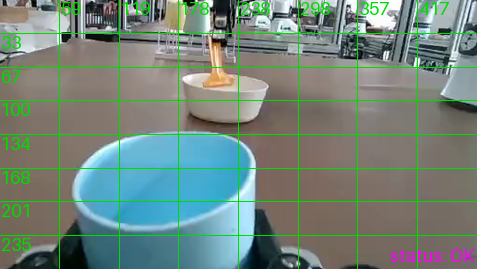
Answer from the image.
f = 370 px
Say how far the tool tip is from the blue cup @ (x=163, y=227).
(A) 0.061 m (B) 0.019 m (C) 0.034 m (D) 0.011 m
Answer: A
